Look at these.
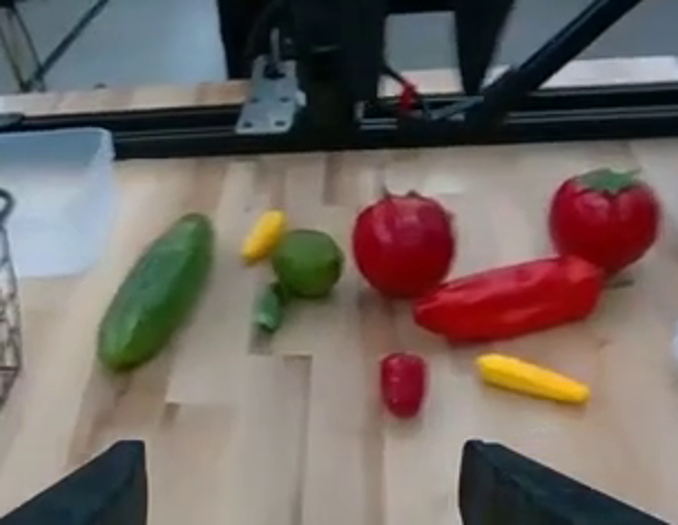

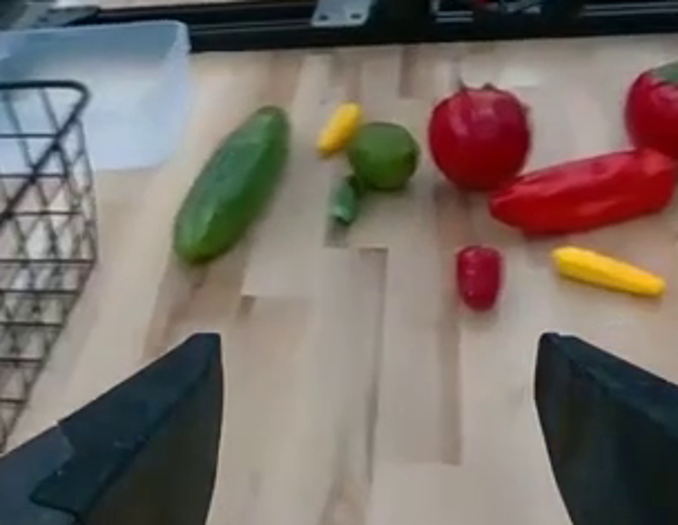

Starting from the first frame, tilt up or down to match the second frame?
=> down
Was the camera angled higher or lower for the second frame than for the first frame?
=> lower
